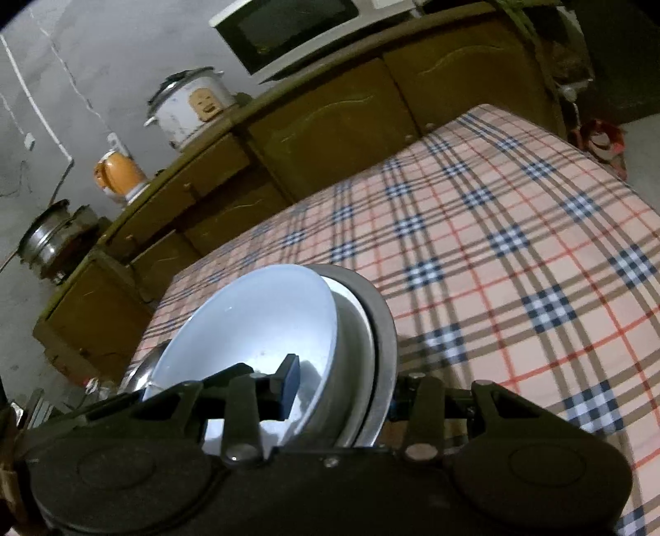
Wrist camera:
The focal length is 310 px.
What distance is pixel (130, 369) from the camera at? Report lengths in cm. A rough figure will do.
Looks like 53 centimetres.
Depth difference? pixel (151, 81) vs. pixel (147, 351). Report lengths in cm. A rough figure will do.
My estimate is 40 centimetres.
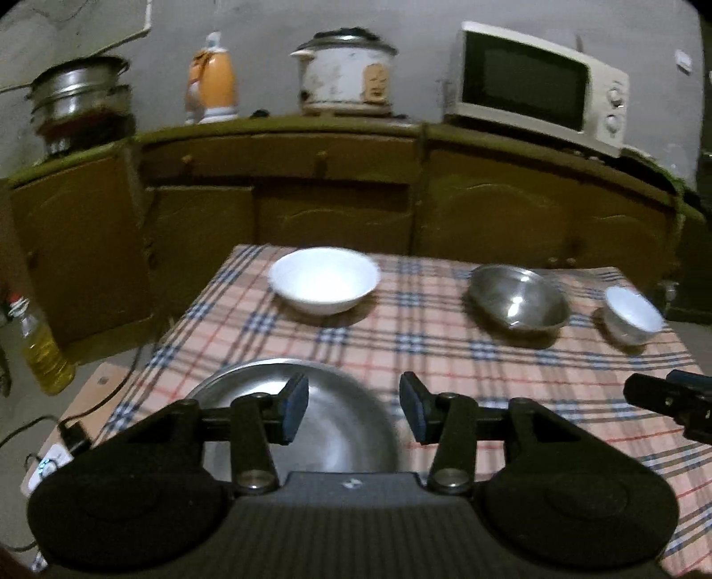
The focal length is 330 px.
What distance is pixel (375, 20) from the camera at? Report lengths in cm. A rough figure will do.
Looks like 84 centimetres.
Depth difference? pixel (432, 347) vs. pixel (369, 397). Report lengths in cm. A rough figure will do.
My estimate is 10 centimetres.
